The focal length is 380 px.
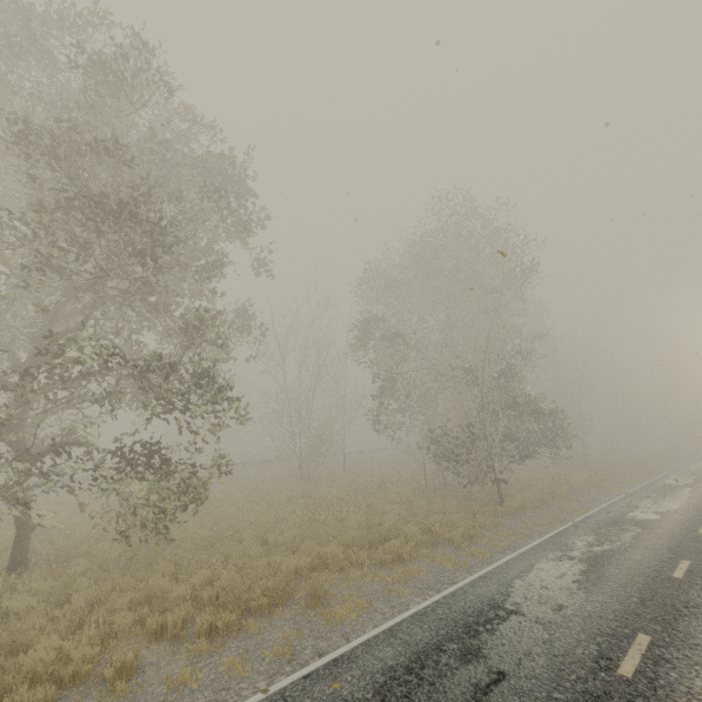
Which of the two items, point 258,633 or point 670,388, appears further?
point 670,388

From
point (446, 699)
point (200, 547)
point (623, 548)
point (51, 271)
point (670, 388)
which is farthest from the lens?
point (670, 388)

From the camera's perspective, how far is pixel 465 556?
11.3 metres

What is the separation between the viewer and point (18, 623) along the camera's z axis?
25.7 feet

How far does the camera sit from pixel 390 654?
6.29 m

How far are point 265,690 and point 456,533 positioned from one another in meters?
8.75

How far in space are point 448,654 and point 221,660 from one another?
153 inches

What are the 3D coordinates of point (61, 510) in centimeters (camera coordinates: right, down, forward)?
(-1365, 758, 1797)

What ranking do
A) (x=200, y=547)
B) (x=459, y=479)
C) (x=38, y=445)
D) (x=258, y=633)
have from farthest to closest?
(x=459, y=479), (x=38, y=445), (x=200, y=547), (x=258, y=633)

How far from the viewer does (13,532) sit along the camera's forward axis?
47.6ft

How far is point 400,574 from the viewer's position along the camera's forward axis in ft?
31.8

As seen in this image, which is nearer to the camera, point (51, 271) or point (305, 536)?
point (51, 271)

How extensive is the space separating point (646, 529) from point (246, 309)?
17.1 metres

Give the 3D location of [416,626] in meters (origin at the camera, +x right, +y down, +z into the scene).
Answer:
(1.27, 5.26, 7.18)

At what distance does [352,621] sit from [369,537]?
4.80 metres

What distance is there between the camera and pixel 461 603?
798cm

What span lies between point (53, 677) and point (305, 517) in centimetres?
941

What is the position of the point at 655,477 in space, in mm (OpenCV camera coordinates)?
(19826, 8274, 24215)

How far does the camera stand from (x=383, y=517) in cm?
1488

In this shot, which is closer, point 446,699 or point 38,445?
point 446,699

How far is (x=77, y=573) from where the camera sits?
10371 mm

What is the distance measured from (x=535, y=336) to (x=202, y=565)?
21.9 m
